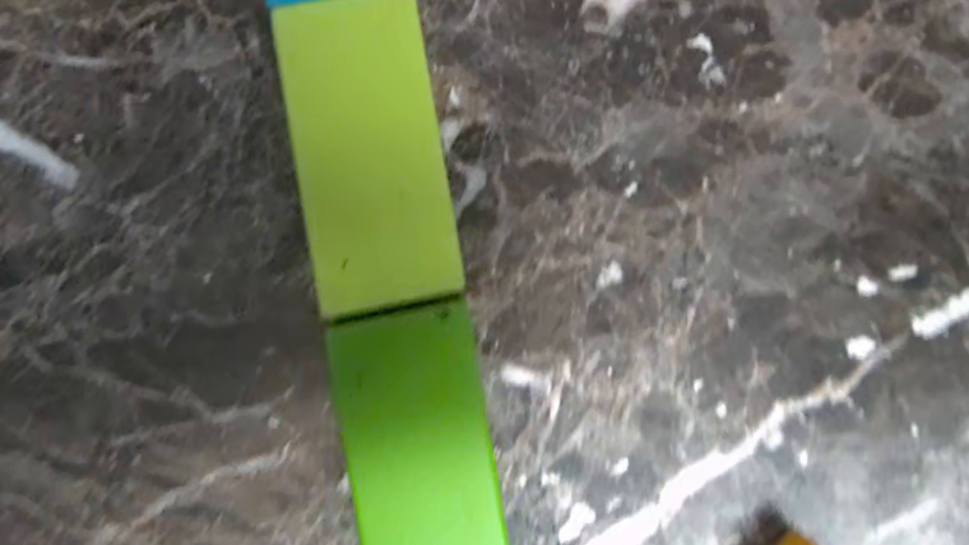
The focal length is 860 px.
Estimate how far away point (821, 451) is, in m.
0.194
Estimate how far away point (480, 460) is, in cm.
17.4
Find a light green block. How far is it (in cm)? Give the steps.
Location: (351, 44)
Endpoints: (296, 165), (439, 141)
Apparent size = √((439 − 296)² + (165 − 141)²) = 145 px
Actual size ≈ 2.9 cm
Distance = focal length × actual size ÷ apparent size = 860 × 2.9 ÷ 145 = 17.2 cm
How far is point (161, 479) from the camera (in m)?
0.182
